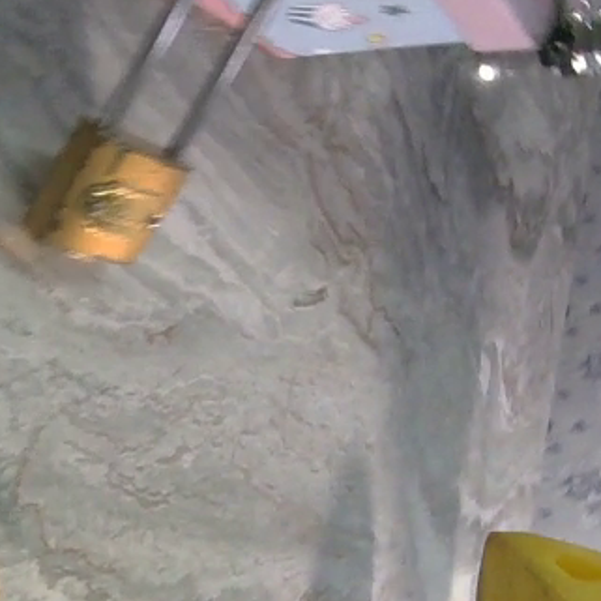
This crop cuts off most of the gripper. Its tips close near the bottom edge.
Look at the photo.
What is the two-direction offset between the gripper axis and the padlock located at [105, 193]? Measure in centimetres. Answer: Left by 2.5cm, then up by 2.8cm.
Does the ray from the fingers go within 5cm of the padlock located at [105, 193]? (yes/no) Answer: Yes.
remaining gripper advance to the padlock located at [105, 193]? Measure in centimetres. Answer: 7.0cm.
